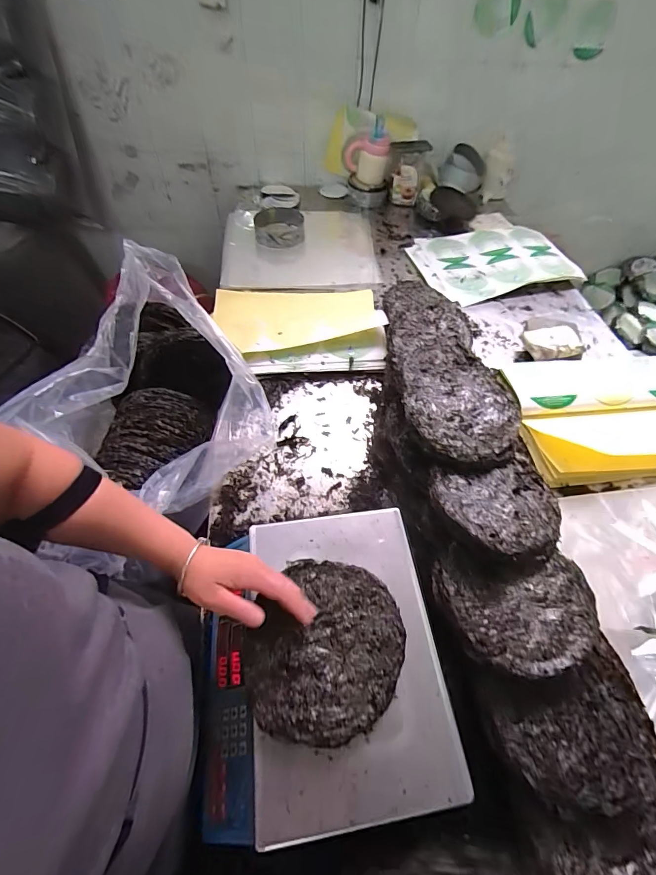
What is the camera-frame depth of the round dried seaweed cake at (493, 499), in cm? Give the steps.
Opposite edges: (431, 505), (558, 505)
Physical span across the view ≈ 19.1 cm
Apparent span = 558 - 431 = 127 px
Focal length ≈ 380 px
Depth = focal length · physical span / apparent span = 380 · 19.1 / 127 = 57.1 cm
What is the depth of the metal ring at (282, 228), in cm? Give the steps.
Opposite edges: (253, 227), (304, 227)
Physical span across the view ≈ 18.4 cm
Apparent span = 304 - 253 = 51 px
Depth = focal length · physical span / apparent span = 380 · 18.4 / 51 = 137.1 cm
